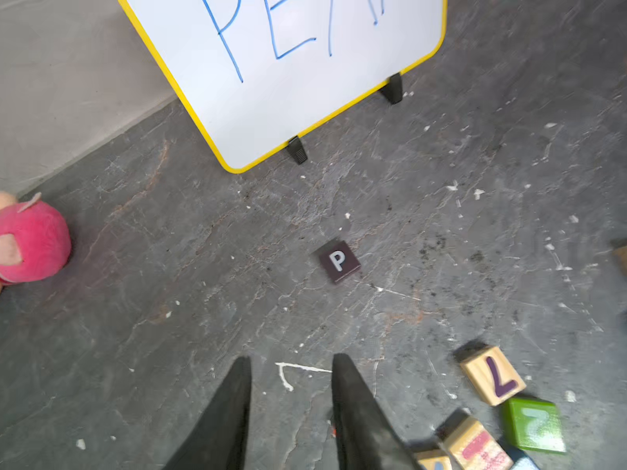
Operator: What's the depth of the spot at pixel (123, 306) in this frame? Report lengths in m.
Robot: 0.275 meters.
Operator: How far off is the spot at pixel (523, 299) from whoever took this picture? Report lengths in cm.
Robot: 24.9 centimeters.
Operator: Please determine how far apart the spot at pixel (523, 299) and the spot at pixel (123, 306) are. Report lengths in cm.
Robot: 39.4 centimeters.
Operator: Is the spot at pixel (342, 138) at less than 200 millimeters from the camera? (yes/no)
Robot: No.
